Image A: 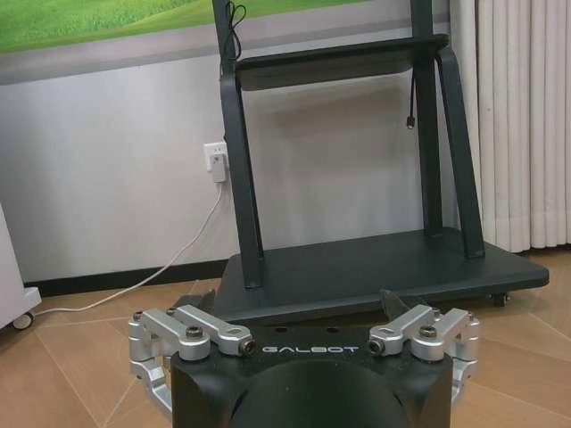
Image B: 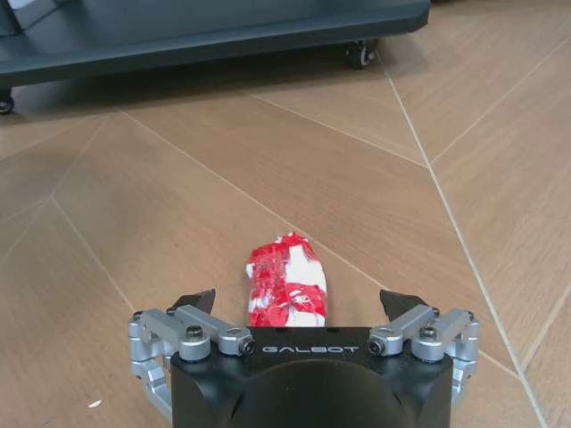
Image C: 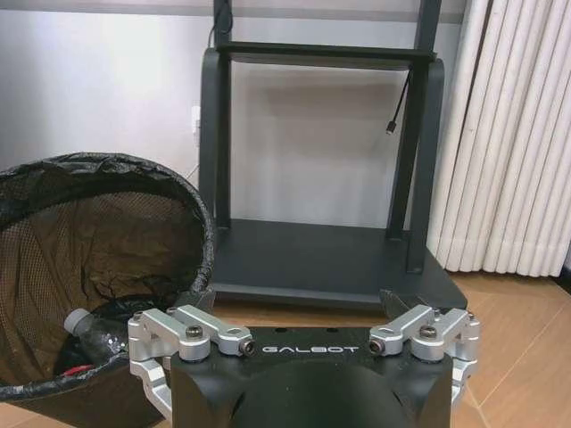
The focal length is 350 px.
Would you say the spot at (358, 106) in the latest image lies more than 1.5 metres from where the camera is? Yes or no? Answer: no
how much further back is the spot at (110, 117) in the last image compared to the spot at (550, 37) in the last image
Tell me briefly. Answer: Just about 0.327 metres.
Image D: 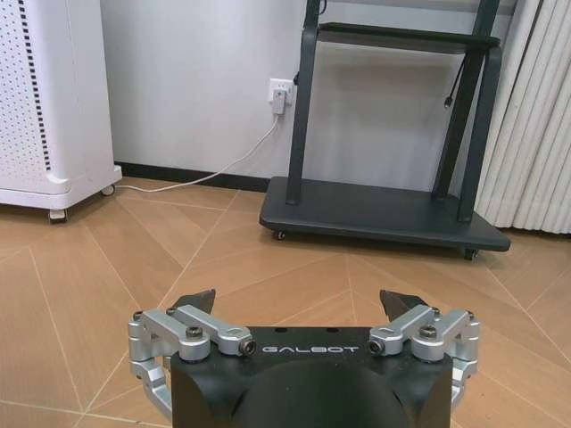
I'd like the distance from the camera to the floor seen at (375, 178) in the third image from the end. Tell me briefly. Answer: Estimated at 0.339 metres.
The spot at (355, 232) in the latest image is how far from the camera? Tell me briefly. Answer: About 0.946 metres from the camera.
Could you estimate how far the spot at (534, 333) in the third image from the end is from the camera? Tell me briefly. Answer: Estimated at 0.217 metres.
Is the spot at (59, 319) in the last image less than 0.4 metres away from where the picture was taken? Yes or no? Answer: no
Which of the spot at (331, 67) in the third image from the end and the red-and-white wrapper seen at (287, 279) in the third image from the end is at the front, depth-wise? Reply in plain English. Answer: The red-and-white wrapper seen at (287, 279) in the third image from the end, I think.
